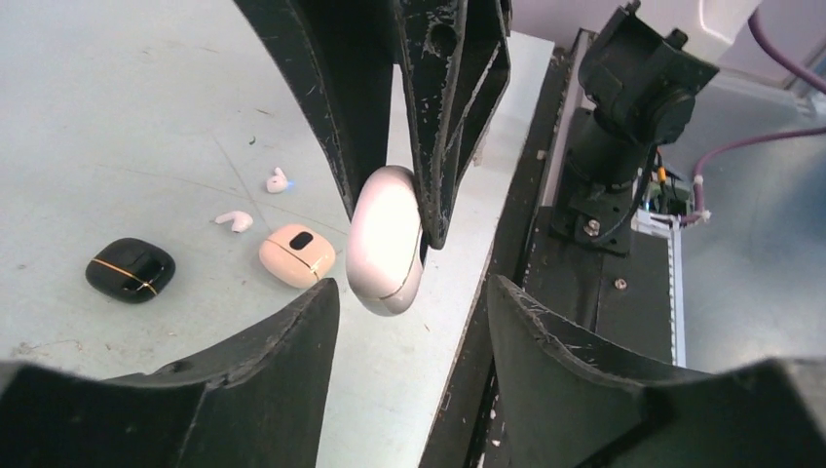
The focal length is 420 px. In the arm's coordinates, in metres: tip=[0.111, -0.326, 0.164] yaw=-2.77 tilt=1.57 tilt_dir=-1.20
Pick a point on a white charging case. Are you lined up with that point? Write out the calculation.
White charging case: pixel (386, 243)
Going straight down, the gripper lands at: (409, 284)
Gap right in the picture ≈ -0.009 m
Gap up in the picture ≈ 0.005 m
Picture right, in the arm's axes = (cos(yaw), sin(yaw)) = (cos(-2.77), sin(-2.77)) = (-0.932, -0.363)
Picture up, in the arm's axes = (-sin(yaw), cos(yaw)) = (0.363, -0.932)
Move = gap right * picture right + gap up * picture up = -0.009 * (-0.932, -0.363) + 0.005 * (0.363, -0.932) = (0.010, -0.001) m
Goal = tip + move = (0.111, -0.326) + (0.010, -0.001) = (0.121, -0.327) m
Length of the move = sqrt(0.010^2 + (-0.001)^2) = 0.010 m
Lined up (within 0.02 m)? 0.010 < 0.02, so yes
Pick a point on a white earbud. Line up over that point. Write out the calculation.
White earbud: pixel (242, 219)
Going straight down, the gripper lands at: (409, 284)
Gap right in the picture ≈ -0.125 m
Gap up in the picture ≈ 0.142 m
Picture right, in the arm's axes = (cos(yaw), sin(yaw)) = (cos(-2.77), sin(-2.77)) = (-0.932, -0.363)
Picture up, in the arm's axes = (-sin(yaw), cos(yaw)) = (0.363, -0.932)
Move = gap right * picture right + gap up * picture up = -0.125 * (-0.932, -0.363) + 0.142 * (0.363, -0.932) = (0.168, -0.087) m
Goal = tip + move = (0.111, -0.326) + (0.168, -0.087) = (0.279, -0.413) m
Length of the move = sqrt(0.168^2 + (-0.087)^2) = 0.189 m
Lined up already (within 0.02 m)? 0.189 >= 0.02, so no
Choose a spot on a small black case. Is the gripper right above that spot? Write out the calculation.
Small black case: pixel (130, 272)
Going straight down, the gripper lands at: (409, 284)
Gap right in the picture ≈ -0.184 m
Gap up in the picture ≈ 0.081 m
Picture right, in the arm's axes = (cos(yaw), sin(yaw)) = (cos(-2.77), sin(-2.77)) = (-0.932, -0.363)
Picture up, in the arm's axes = (-sin(yaw), cos(yaw)) = (0.363, -0.932)
Move = gap right * picture right + gap up * picture up = -0.184 * (-0.932, -0.363) + 0.081 * (0.363, -0.932) = (0.201, -0.009) m
Goal = tip + move = (0.111, -0.326) + (0.201, -0.009) = (0.312, -0.335) m
Length of the move = sqrt(0.201^2 + (-0.009)^2) = 0.201 m
Lined up (within 0.02 m)? 0.201 >= 0.02, so no
